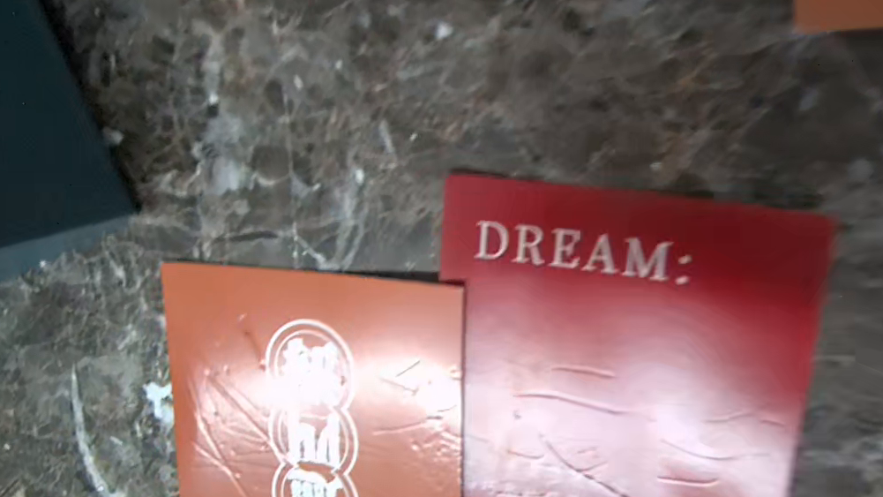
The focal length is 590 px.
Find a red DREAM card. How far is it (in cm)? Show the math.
Pixel: (643, 304)
Edge pixels: (465, 420), (794, 453)
Span in the image = sqrt((794 - 465)**2 + (453 - 420)**2) = 331 px
Real span ~ 9.0 cm
Depth = focal length * real span / span in the image = 590 * 9.0 / 331 = 16.0 cm
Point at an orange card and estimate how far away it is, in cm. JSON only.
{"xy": [314, 362], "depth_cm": 18.4}
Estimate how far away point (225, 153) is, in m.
0.179
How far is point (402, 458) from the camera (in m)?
0.181
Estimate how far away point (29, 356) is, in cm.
20.6
